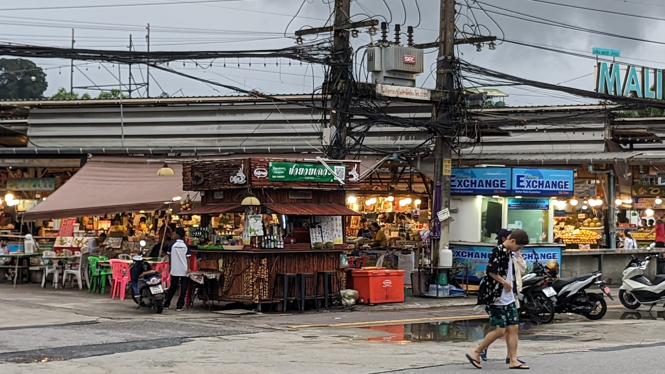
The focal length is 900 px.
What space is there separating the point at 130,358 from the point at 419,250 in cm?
1325

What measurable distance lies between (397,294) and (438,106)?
4.96 m

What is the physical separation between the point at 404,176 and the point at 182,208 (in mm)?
9477

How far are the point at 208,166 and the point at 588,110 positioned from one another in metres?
14.7

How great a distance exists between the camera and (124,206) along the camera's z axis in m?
21.6

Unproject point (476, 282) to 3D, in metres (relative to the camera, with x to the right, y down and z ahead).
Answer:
(3.63, 2.43, 22.80)

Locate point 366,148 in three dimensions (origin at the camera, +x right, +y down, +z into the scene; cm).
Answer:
(85, -98, 2269)

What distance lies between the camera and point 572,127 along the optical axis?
29.5 metres

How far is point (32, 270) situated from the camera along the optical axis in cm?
2488

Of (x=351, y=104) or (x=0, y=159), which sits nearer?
(x=351, y=104)

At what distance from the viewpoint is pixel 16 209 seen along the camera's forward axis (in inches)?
1169

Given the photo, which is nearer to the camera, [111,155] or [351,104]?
[351,104]

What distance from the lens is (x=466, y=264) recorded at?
2275 cm

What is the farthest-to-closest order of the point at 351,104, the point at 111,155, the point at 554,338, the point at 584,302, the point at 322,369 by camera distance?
the point at 111,155 → the point at 351,104 → the point at 584,302 → the point at 554,338 → the point at 322,369

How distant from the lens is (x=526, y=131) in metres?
30.0

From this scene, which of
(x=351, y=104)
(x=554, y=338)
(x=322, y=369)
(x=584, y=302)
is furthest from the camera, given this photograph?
(x=351, y=104)

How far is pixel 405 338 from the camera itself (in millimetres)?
14653

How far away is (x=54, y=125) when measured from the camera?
29.8 m

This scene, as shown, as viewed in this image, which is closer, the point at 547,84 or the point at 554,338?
the point at 554,338

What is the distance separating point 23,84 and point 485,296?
250 ft

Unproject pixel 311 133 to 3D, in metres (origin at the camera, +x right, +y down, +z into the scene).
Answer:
(-0.67, -1.69, 28.59)

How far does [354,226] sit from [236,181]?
11981 millimetres

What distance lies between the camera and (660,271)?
25.6 m
